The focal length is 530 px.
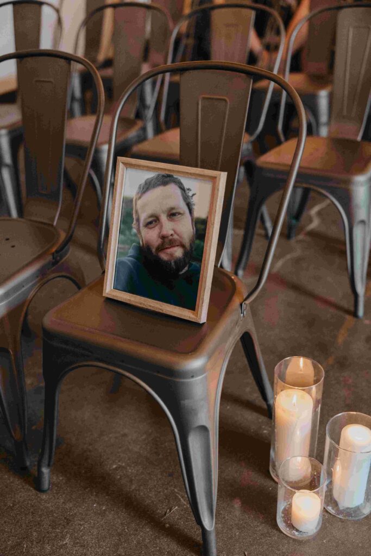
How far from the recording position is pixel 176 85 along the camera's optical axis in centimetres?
246

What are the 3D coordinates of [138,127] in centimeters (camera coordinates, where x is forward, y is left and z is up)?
(194, 17, 55)

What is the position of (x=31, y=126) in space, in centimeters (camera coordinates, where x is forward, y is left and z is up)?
(136, 40, 39)

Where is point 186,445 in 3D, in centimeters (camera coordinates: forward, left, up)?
(91, 0, -29)

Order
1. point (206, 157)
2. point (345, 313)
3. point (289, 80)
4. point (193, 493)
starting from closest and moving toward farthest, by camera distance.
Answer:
point (193, 493) → point (206, 157) → point (345, 313) → point (289, 80)

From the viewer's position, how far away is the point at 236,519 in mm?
1071

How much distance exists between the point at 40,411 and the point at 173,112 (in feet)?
6.01

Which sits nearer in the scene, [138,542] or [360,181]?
[138,542]

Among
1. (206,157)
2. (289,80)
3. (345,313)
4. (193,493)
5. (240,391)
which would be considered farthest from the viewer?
(289,80)

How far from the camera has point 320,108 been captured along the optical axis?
206 cm

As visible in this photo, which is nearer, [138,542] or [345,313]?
[138,542]

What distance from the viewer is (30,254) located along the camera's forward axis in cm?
121

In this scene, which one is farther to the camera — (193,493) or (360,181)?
(360,181)

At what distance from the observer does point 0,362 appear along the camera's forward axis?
1.10 metres

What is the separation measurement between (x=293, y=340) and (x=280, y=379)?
49 centimetres

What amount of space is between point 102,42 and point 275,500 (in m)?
3.28

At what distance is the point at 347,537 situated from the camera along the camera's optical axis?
1027mm

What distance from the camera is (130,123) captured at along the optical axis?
1982 mm

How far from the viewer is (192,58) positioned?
105 inches

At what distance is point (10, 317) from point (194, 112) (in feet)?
1.95

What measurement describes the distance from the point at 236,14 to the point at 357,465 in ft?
5.32

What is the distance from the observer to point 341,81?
5.76ft

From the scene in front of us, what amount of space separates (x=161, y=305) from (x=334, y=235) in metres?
1.39
